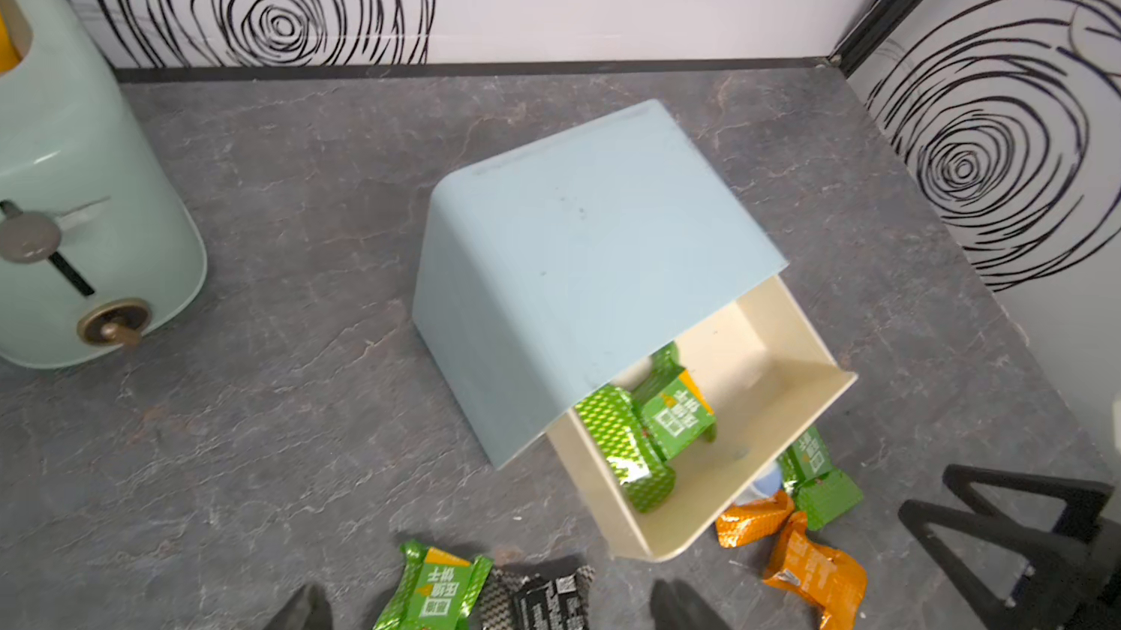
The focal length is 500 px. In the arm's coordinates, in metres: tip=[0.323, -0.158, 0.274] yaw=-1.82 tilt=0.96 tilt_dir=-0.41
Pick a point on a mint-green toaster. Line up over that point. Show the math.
Mint-green toaster: at (10, 175)
Where the gripper would land: (400, 597)
Offset right in the picture ≈ -0.192 m
Offset up in the picture ≈ 0.154 m
Picture right, in the arm's axes = (cos(yaw), sin(yaw)) = (cos(-1.82), sin(-1.82)) = (-0.247, -0.969)
Picture up, in the arm's axes = (-sin(yaw), cos(yaw)) = (0.969, -0.247)
Move = offset right × picture right + offset up × picture up = -0.192 × (-0.247, -0.969) + 0.154 × (0.969, -0.247) = (0.197, 0.148) m
Target = tip + move = (0.323, -0.158) + (0.197, 0.148) = (0.520, -0.010) m
Distance to move = √(0.197² + 0.148²) = 0.246 m
Lined up before the move (within 0.02 m)? 0.246 ≥ 0.02, so no
